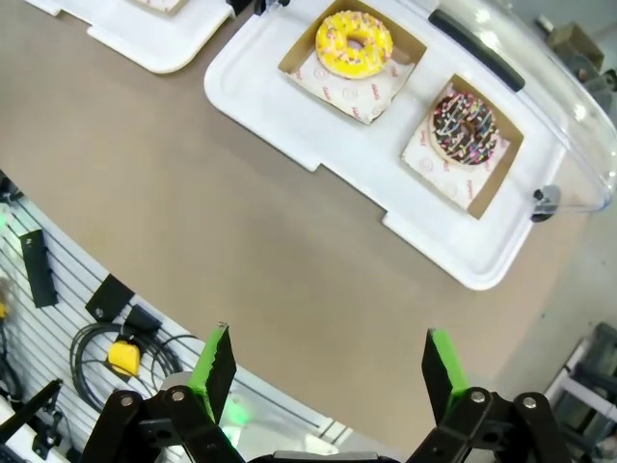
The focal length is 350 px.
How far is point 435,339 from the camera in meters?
0.12

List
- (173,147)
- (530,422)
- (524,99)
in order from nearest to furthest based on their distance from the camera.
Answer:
(530,422), (524,99), (173,147)

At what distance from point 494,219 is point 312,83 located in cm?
29.5

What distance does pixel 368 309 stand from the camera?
1.415 feet

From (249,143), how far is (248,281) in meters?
0.17

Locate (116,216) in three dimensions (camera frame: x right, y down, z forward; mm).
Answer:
(-251, -29, 407)

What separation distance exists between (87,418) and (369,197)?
71.1 centimetres

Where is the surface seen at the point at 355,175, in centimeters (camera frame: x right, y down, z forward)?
(5.5, -7.6, 41.0)

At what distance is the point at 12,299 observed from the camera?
544 mm

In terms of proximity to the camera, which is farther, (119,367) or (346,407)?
(119,367)

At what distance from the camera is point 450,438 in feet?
0.24

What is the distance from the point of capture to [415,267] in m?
0.43

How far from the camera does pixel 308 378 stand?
43.5 cm

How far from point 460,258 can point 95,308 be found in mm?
599

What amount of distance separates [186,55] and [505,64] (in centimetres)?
35.0

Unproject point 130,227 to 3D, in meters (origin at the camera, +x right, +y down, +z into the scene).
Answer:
(-0.229, -0.015, 0.409)

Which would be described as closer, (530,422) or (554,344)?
(530,422)

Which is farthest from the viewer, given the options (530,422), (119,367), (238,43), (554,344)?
(554,344)

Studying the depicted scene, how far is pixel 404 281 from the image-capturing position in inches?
16.96

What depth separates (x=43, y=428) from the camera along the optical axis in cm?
52.7

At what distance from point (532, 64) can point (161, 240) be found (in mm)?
445

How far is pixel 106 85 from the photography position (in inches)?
15.39

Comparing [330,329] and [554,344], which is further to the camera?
[554,344]
